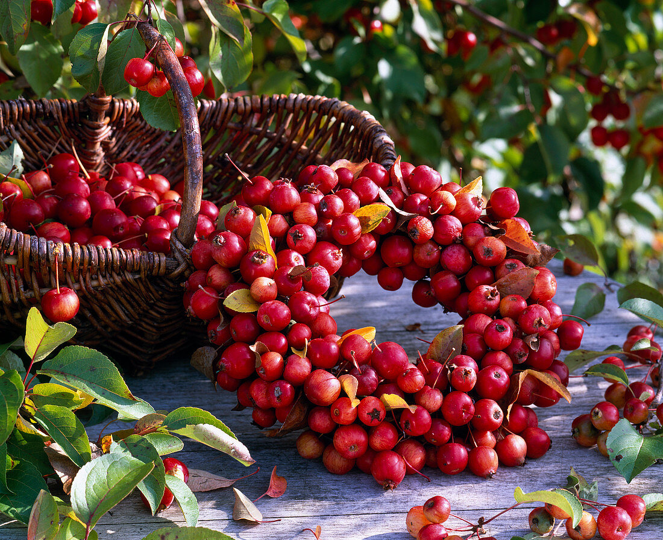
Operator: How much distance lies between the green leaf near 95,379 and the dried brown leaf near 210,480, point to point?
Robot: 11.8 cm.
Operator: distance from camera to the basket handle near 187,131?
Robot: 72.2 cm.
Operator: Length of the straight line joining the wreath of crab apples near 359,370 and the basket handle near 187,131?
Robot: 23.7 cm.
Operator: Give me the range from the camera to the wreath of crab apples.
Robot: 66.7 cm.
Operator: Distance from camera to the dried brown leaf near 210,480: does it exceed 100 cm? Return a boolean.
Robot: False
Operator: Work out how far the green leaf near 95,379 is from the camera's viewpoint.
Robot: 63.3 cm.
Operator: camera to the spot at 442,346 distance pls
Robot: 69.7 cm.
